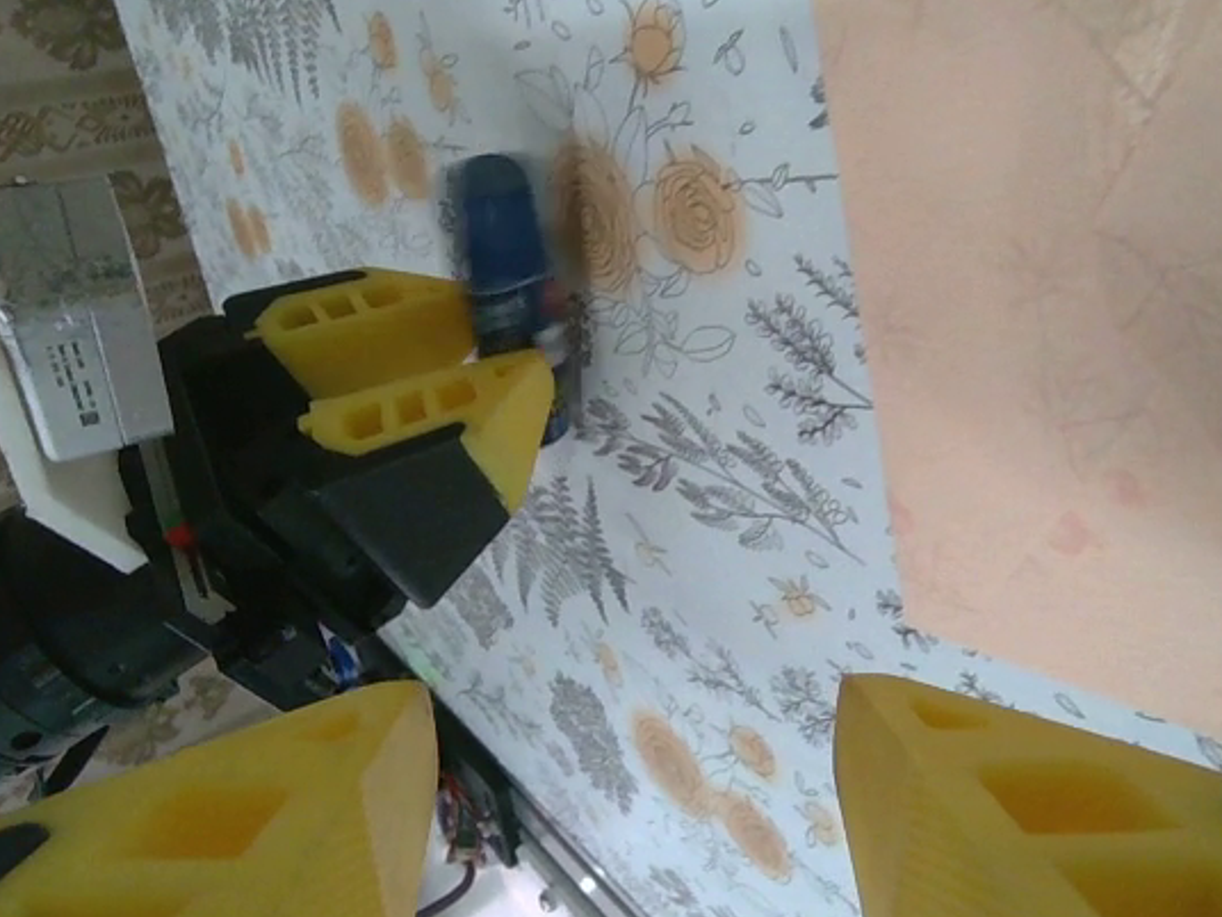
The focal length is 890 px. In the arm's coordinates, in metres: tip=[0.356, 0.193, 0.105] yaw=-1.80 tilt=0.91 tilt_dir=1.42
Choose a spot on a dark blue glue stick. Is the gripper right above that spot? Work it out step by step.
Dark blue glue stick: at (518, 306)
Where the gripper would land: (1077, 427)
Offset right in the picture ≈ -0.130 m
Offset up in the picture ≈ -0.015 m (measured parallel to the ground, though from here the point appears above the landing spot)
Picture right, in the arm's axes = (cos(yaw), sin(yaw)) = (cos(-1.80), sin(-1.80)) = (-0.227, -0.974)
Picture up, in the arm's axes = (-sin(yaw), cos(yaw)) = (0.974, -0.227)
Move = offset right × picture right + offset up × picture up = -0.130 × (-0.227, -0.974) + (-0.015) × (0.974, -0.227) = (0.015, 0.130) m
Goal = tip + move = (0.356, 0.193) + (0.015, 0.130) = (0.371, 0.323) m
Length of the move = √(0.015² + 0.130²) = 0.131 m
Lined up (within 0.02 m)? 0.131 ≥ 0.02, so no
